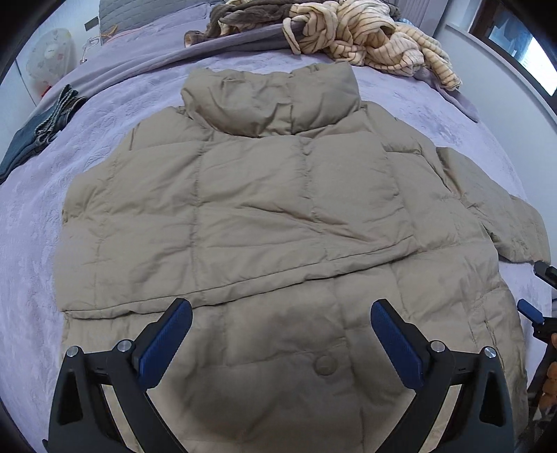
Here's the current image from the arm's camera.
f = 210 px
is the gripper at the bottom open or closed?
open, fingers are spread apart
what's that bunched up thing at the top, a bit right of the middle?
a crumpled cream striped cloth or garment
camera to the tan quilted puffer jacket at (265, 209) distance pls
17.1cm
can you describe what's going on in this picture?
a big khaki piece of clothing is spread out over a lavender sheet, with part of it folded over and a sleeve-like piece reaching off to the right. a rumpled cream striped cloth sits along the top and some dark blue fabric is at the left edge. black gripper fingers come in from the bottom.
